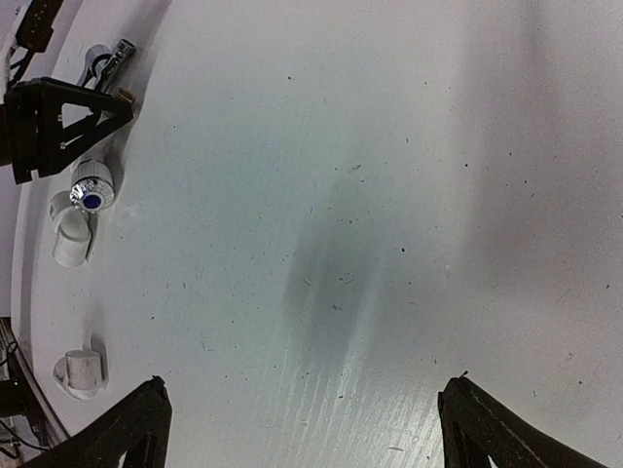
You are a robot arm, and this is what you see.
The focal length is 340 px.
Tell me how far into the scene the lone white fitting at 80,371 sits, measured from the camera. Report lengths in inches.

Close to 8.9 inches.

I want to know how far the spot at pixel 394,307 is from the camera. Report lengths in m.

The depth is 0.135 metres.

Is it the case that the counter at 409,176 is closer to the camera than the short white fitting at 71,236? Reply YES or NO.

YES.

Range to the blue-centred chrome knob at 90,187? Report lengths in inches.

That's 9.1 inches.

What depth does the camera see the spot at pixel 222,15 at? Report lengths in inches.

Depth: 8.1 inches.

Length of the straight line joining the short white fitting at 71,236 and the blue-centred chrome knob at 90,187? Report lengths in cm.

It's about 5.2 centimetres.

